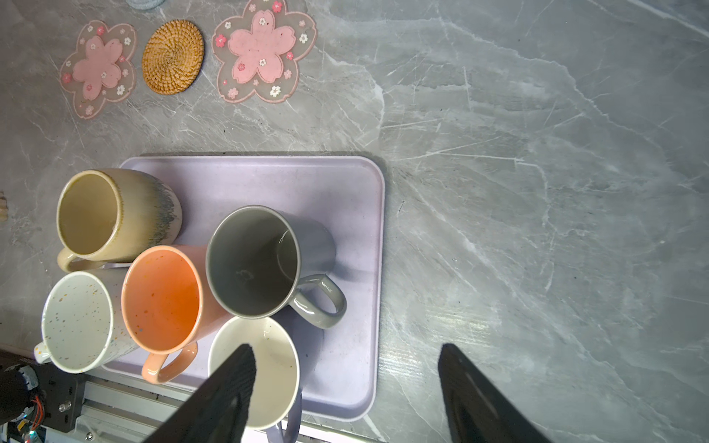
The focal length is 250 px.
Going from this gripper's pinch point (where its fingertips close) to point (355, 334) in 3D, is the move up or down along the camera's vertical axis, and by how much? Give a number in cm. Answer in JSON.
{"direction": "down", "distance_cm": 7.3}

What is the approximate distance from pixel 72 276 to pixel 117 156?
0.20m

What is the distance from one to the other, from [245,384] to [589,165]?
13.53 inches

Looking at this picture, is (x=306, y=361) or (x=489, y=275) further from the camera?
(x=489, y=275)

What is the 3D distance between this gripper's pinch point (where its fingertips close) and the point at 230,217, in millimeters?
146

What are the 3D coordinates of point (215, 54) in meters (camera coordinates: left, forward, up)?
(0.187, 0.354, 0.215)

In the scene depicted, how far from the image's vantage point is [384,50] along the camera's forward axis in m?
0.31

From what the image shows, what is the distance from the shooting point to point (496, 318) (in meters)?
0.26

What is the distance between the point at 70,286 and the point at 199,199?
0.15m

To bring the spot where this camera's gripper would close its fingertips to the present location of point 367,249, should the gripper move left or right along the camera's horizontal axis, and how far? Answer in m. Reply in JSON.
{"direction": "right", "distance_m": 0.023}

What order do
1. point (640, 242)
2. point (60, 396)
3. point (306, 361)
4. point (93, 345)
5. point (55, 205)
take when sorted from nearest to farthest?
1. point (306, 361)
2. point (640, 242)
3. point (93, 345)
4. point (60, 396)
5. point (55, 205)

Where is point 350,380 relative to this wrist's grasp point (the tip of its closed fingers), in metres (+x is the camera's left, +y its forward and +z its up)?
(-0.004, 0.181, -0.120)

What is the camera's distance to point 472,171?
274 millimetres

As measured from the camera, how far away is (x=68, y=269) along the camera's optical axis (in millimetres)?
282

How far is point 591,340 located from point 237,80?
492mm

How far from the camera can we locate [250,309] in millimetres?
195

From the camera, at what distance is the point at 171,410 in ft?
1.04

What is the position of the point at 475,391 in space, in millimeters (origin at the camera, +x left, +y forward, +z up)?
(-36, 70, -46)

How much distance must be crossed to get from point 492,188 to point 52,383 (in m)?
0.62

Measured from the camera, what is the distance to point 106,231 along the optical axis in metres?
0.29

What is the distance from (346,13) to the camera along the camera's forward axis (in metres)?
0.32

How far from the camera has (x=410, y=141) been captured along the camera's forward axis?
0.29 metres

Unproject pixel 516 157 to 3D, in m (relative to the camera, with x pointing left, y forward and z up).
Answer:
(-0.182, 0.267, 0.059)

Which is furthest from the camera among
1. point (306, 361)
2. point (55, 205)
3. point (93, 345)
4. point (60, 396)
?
point (55, 205)

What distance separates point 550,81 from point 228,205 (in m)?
0.40

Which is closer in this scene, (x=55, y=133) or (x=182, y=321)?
(x=182, y=321)

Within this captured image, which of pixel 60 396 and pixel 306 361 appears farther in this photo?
pixel 60 396
